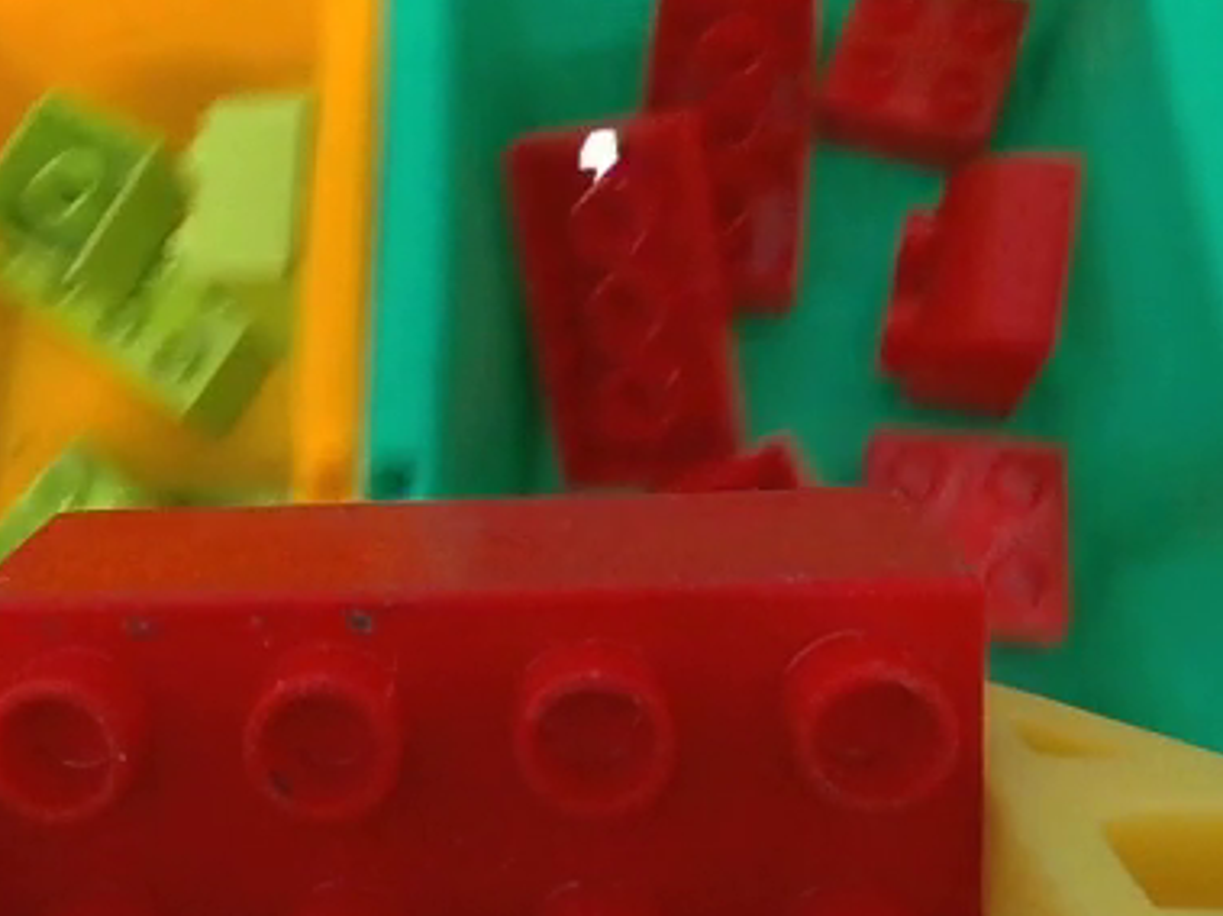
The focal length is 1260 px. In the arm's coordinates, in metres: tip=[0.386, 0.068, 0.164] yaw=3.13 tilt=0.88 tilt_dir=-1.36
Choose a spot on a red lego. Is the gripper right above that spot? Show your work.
Red lego: at (582, 772)
Where the gripper would land: (467, 758)
Gap right in the image: about 0.014 m
Gap up in the image: about -0.003 m
Image right, in the arm's axes = (cos(yaw), sin(yaw)) = (cos(3.13), sin(3.13)) = (-1.000, 0.012)
Image up, in the arm's axes = (-sin(yaw), cos(yaw)) = (-0.012, -1.000)
Move = gap right * image right + gap up * image up = 0.014 * (-1.000, 0.012) + (-0.003) * (-0.012, -1.000) = (-0.014, 0.003) m
Target = tip + move = (0.386, 0.068) + (-0.014, 0.003) = (0.372, 0.071) m
Distance to move = sqrt((-0.014)^2 + 0.003^2) = 0.014 m
Lined up (within 0.02 m)? 0.014 < 0.02, so yes
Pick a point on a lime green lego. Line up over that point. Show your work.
Lime green lego: at (79, 201)
Where the gripper would land: (467, 758)
Gap right in the image: about -0.101 m
Gap up in the image: about 0.109 m
Image right, in the arm's axes = (cos(yaw), sin(yaw)) = (cos(3.13), sin(3.13)) = (-1.000, 0.012)
Image up, in the arm's axes = (-sin(yaw), cos(yaw)) = (-0.012, -1.000)
Move = gap right * image right + gap up * image up = -0.101 * (-1.000, 0.012) + 0.109 * (-0.012, -1.000) = (0.100, -0.110) m
Target = tip + move = (0.386, 0.068) + (0.100, -0.110) = (0.486, -0.042) m
Distance to move = sqrt(0.100^2 + (-0.110)^2) = 0.149 m
Lined up before moving (within 0.02 m)? 0.149 >= 0.02, so no
